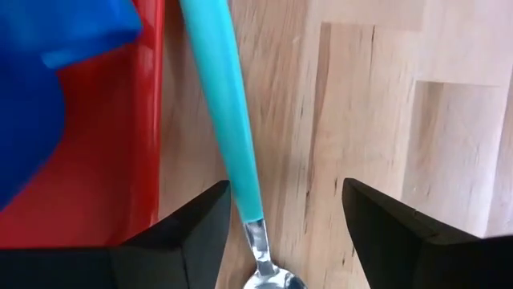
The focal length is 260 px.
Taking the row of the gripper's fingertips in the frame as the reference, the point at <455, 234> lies below it.
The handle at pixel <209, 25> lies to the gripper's left.
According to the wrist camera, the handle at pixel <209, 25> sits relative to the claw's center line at 0.064 meters up.
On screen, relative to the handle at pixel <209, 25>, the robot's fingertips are lower.
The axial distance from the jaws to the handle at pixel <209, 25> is 0.014 meters.
